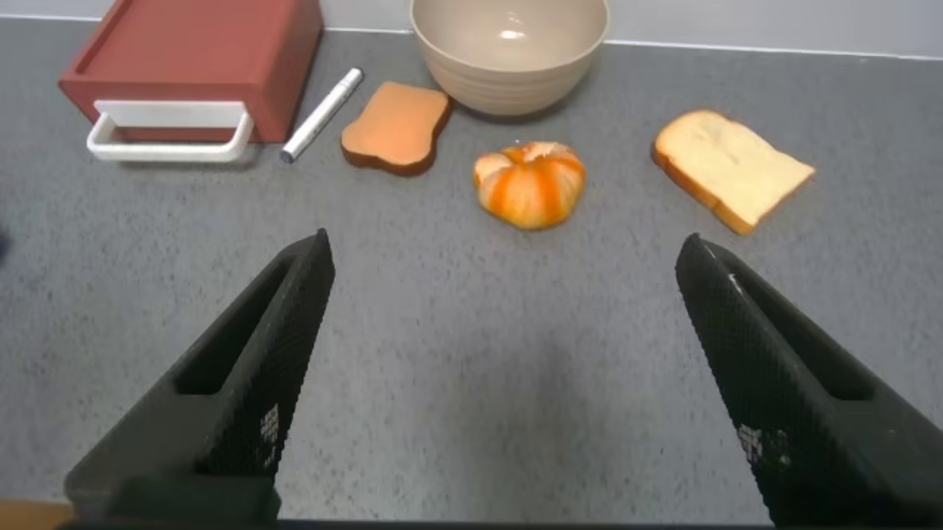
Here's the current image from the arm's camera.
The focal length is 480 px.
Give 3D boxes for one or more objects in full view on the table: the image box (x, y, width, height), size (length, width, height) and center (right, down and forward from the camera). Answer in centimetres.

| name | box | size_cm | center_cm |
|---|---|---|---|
| orange pumpkin bread | [474, 141, 111, 89] | [9.5, 9.3, 4.5] | [5.3, -7.4, 44.9] |

